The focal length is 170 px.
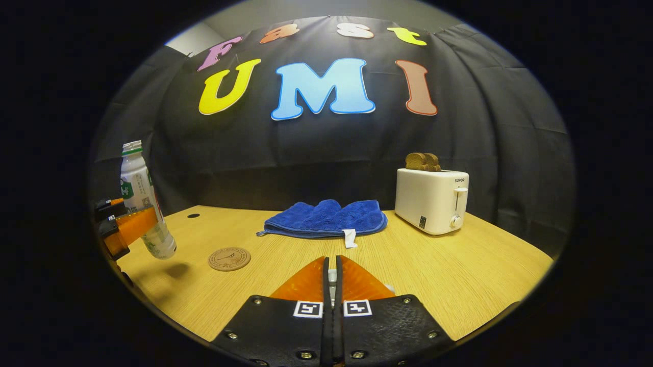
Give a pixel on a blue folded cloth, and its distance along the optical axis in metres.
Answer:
(326, 217), 0.390 metres

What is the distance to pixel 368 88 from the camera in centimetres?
50.6

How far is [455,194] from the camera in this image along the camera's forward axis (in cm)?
28.1

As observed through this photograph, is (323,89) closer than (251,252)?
No

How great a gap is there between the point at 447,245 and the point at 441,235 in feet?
0.182

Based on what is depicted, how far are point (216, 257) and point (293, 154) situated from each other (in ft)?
1.442

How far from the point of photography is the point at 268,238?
1.150 ft

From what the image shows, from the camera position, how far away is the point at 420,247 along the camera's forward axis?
0.271m

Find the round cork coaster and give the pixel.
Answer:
[229,258]

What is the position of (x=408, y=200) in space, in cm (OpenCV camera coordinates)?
(22.5, 4.0, 41.5)

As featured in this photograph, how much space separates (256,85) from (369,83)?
1.526ft

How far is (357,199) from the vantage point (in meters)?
0.573

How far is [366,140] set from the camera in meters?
0.537

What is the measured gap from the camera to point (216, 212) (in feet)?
1.754

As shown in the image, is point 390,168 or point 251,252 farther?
point 390,168

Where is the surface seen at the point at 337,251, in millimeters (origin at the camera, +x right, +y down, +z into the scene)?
(19, 140, 295)

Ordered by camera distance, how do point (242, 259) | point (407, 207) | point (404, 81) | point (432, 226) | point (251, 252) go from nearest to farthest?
point (242, 259) < point (251, 252) < point (432, 226) < point (407, 207) < point (404, 81)

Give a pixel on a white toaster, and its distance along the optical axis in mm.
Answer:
(433, 200), 307 mm

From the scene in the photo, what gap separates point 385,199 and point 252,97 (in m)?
0.707

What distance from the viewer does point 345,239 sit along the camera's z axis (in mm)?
320
